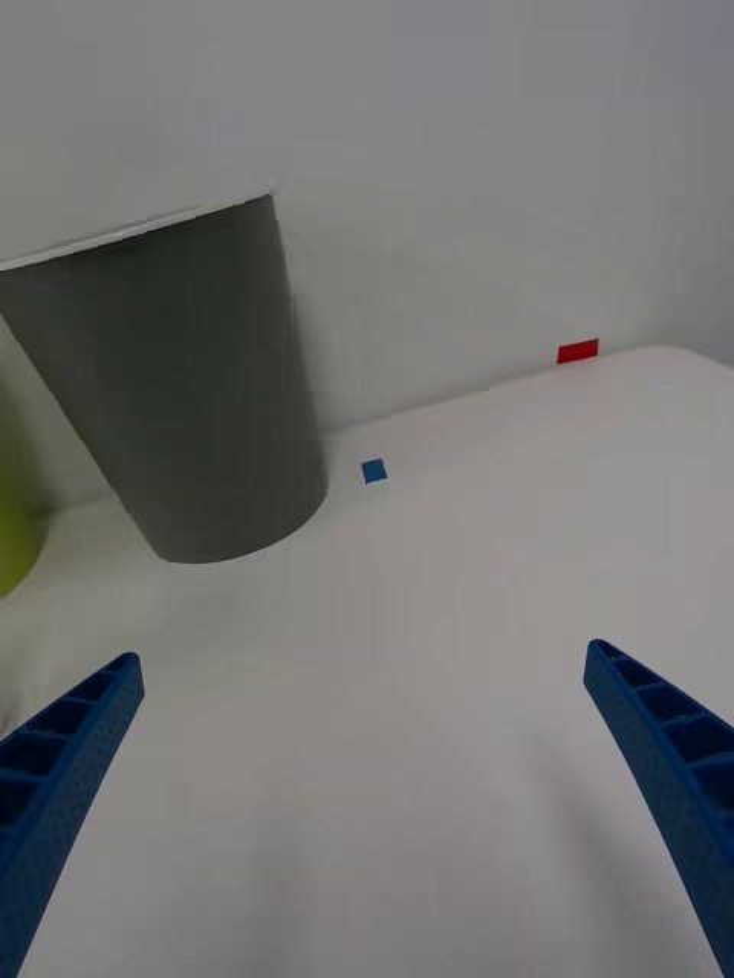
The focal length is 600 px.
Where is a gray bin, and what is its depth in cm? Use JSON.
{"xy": [190, 375], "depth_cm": 36.8}
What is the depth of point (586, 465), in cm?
44.7
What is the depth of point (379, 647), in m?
0.335
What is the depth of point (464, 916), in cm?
21.2
